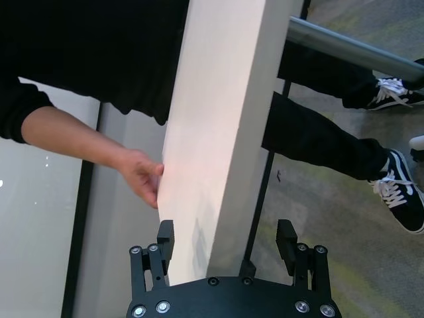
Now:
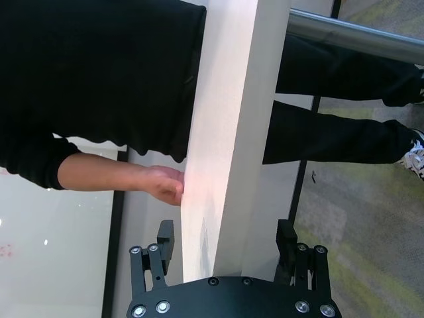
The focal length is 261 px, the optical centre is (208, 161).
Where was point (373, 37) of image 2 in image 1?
[342, 43]
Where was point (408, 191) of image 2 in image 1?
[361, 189]
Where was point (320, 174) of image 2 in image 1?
[284, 173]
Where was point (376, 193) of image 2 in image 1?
[334, 190]
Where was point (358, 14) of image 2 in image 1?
[323, 25]
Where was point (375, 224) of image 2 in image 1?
[333, 220]
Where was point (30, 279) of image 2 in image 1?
out of view
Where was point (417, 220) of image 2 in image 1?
[368, 215]
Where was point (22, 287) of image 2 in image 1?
out of view
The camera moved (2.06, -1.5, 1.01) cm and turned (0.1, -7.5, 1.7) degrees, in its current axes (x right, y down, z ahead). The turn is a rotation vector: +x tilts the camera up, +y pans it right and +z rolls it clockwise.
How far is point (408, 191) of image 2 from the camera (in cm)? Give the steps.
In image 1: (361, 189)
Lens distortion: small
With the camera's turn undone = (361, 189) rotated by (-0.1, 7.5, -1.7) degrees = (412, 187)
Disparity in x = 412 - 408 = 4 px, too small to triangulate
Estimated depth ≈ 88.2 cm
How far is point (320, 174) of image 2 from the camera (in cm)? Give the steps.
In image 1: (284, 173)
Lens distortion: small
With the camera's turn undone = (284, 173) rotated by (-0.1, 7.5, -1.7) degrees = (323, 171)
Disparity in x = 323 - 320 = 3 px, too small to triangulate
Estimated depth ≈ 137.7 cm
